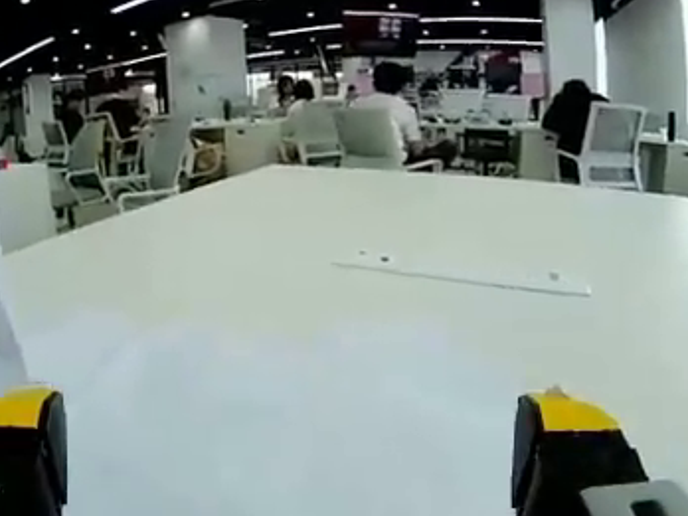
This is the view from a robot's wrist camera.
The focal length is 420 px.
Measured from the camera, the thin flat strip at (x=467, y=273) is 0.446 m away.
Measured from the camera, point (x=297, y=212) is 0.688 m away.
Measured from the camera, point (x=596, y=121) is 1.983 m away.
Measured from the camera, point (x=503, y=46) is 4.860 m away.
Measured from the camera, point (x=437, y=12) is 4.908 m away.
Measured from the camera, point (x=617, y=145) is 2.083 m away.
